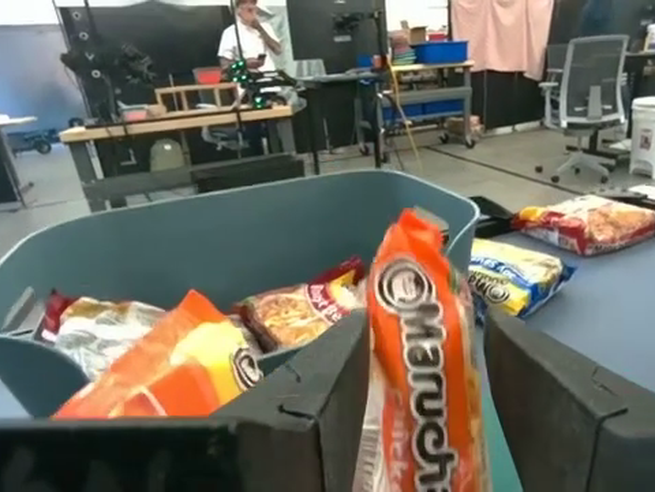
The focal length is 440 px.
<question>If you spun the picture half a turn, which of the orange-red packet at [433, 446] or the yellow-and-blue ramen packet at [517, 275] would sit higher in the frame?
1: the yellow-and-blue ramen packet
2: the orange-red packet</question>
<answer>2</answer>
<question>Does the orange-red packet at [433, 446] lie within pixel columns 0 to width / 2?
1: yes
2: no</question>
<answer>2</answer>
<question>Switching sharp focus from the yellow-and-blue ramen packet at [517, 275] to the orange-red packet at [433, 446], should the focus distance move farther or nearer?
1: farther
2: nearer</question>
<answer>2</answer>
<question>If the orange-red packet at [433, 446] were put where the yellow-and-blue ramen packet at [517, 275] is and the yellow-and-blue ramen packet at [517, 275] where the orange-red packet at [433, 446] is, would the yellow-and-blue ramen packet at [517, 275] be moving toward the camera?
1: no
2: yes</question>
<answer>2</answer>
